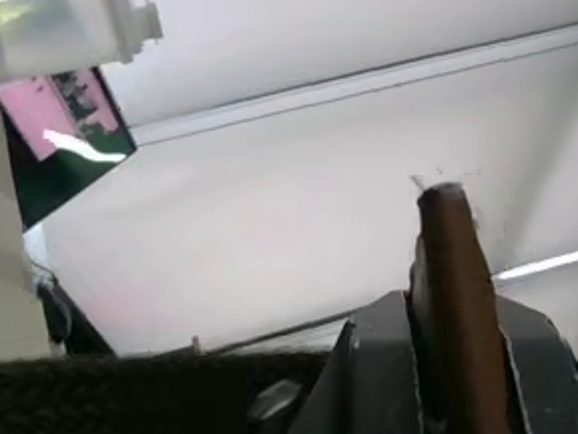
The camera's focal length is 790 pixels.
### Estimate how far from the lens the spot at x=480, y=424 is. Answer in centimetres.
6.4 cm

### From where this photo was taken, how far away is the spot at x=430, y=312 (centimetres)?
7.4 cm

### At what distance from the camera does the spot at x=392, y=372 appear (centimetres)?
7.2 cm

